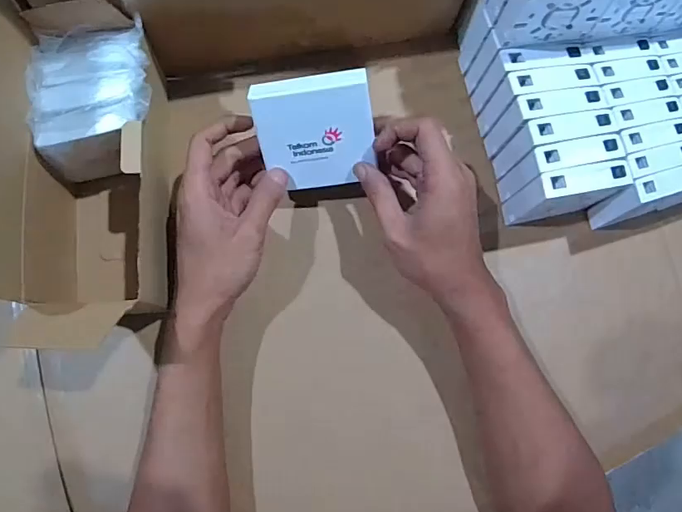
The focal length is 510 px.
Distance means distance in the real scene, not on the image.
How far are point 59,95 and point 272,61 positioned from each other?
0.650ft

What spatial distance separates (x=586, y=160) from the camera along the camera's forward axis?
35.7cm

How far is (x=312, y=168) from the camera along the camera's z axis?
1.237 ft

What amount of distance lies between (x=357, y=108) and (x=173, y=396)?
239mm

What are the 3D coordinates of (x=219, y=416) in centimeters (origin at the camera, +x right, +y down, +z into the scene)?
(-8.7, 12.2, 36.1)

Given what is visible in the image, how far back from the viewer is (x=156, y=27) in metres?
0.35

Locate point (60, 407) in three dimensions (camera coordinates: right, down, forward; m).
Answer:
(-0.232, 0.142, 0.377)

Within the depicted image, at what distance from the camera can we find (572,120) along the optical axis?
36.4cm

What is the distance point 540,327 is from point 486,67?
9.03 inches

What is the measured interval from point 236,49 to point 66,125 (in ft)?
0.54

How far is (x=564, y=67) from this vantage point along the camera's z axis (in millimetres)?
371

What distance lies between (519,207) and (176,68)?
1.035ft

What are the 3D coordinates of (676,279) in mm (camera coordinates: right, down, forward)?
(330, 43, 429)

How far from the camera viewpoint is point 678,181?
14.37 inches

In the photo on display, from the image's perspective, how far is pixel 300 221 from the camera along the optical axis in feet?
1.37

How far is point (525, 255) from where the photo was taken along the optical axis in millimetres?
431

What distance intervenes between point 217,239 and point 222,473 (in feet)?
0.58

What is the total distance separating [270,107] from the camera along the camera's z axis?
342 millimetres
